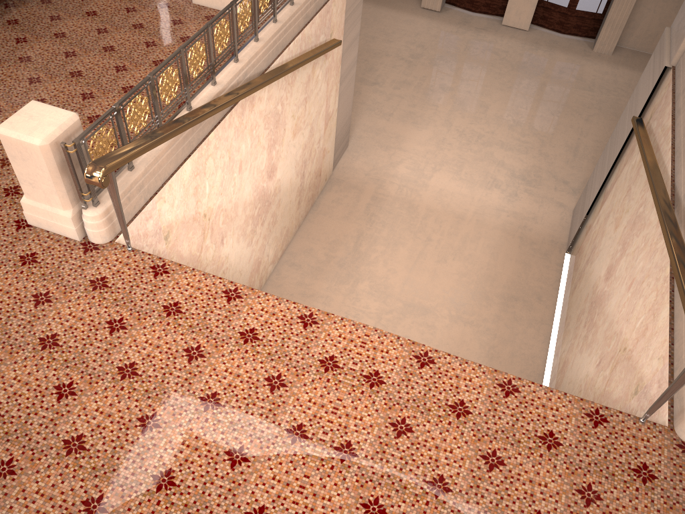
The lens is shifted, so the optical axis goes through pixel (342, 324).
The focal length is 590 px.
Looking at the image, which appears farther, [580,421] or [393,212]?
[393,212]

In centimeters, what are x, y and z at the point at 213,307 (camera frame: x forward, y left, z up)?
(402, 88, 12)

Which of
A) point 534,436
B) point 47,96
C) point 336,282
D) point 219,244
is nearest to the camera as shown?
point 534,436

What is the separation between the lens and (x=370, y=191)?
31.2 ft

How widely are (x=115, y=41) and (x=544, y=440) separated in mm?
5634

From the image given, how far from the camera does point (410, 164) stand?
10.0 m

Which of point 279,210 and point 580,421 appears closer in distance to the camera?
point 580,421

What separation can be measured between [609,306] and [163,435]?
459cm

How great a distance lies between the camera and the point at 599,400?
5.25 metres

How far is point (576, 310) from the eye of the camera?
24.0 feet

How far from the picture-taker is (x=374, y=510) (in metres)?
3.24

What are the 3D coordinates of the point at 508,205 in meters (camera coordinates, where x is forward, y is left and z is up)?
(9.59, -2.69, 1.94)

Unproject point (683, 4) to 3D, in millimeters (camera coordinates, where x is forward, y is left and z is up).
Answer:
(7020, -4060, 3814)

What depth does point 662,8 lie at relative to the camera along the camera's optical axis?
1253cm

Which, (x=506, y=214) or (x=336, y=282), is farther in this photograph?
(x=506, y=214)

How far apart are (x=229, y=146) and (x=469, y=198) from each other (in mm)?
5084

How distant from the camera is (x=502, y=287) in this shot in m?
8.45

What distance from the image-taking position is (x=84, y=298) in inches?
157

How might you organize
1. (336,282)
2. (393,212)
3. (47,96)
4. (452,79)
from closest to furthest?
(47,96) < (336,282) < (393,212) < (452,79)

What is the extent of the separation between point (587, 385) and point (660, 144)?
2608 millimetres

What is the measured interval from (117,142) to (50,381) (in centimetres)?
176

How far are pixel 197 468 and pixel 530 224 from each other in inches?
296

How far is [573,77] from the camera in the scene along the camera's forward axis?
40.4ft
